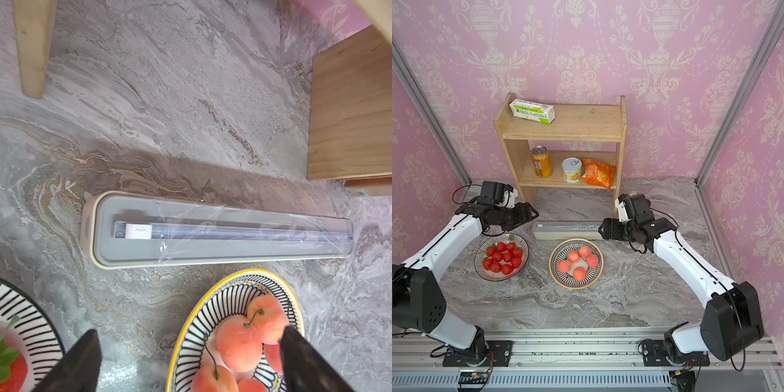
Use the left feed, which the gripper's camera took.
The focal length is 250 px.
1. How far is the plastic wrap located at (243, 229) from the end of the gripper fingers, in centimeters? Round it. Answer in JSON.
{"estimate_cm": 16}
